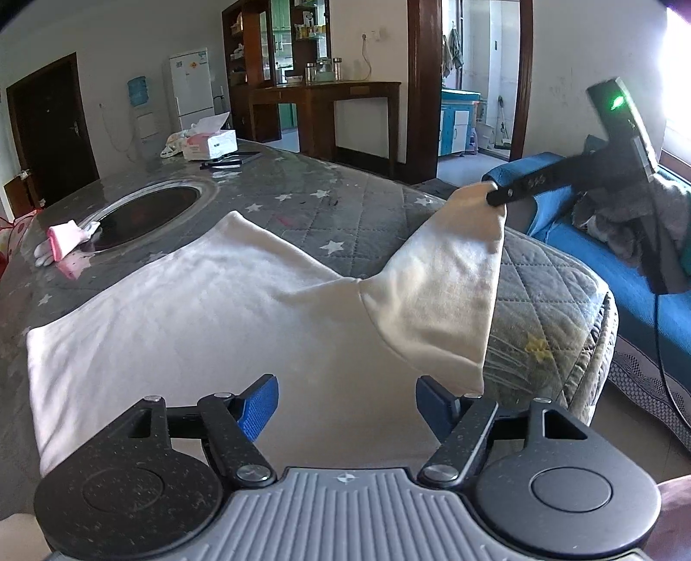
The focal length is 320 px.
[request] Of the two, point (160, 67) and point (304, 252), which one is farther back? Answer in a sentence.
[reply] It's point (160, 67).
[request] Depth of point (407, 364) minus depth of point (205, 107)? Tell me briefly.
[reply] Estimated -295.0 cm.
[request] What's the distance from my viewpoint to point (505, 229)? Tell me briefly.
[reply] Around 34.0 cm.
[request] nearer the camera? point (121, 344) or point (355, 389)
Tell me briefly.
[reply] Looks like point (355, 389).
